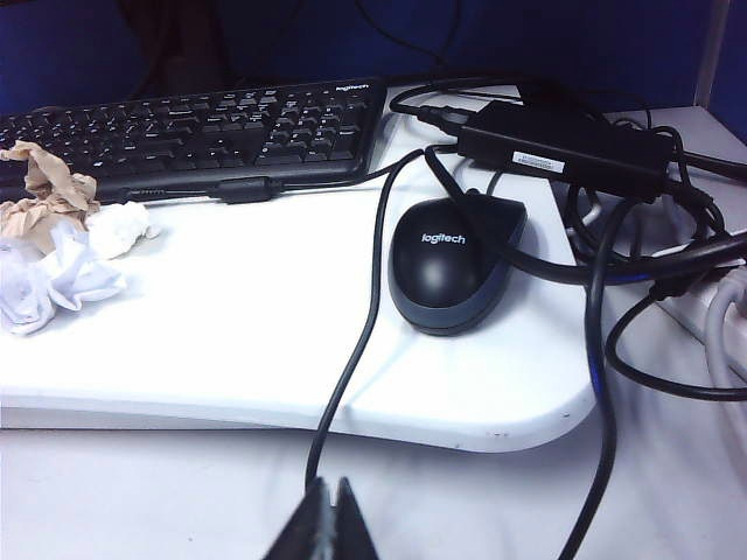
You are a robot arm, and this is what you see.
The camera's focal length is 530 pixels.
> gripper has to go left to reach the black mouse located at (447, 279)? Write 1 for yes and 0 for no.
0
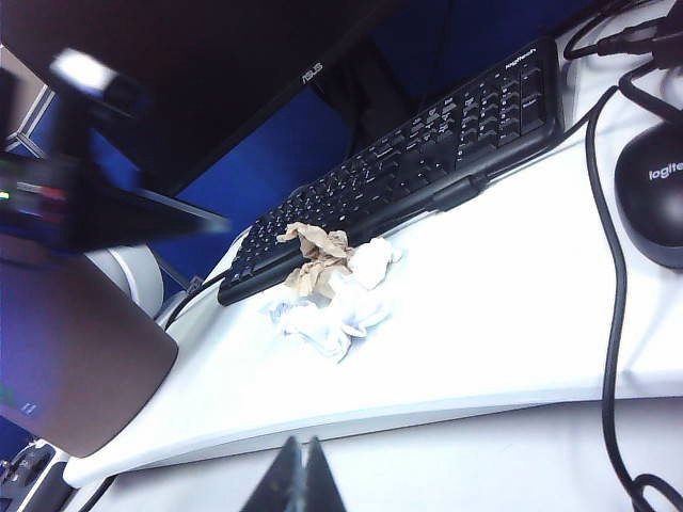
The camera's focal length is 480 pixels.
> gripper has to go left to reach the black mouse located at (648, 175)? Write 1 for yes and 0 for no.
0
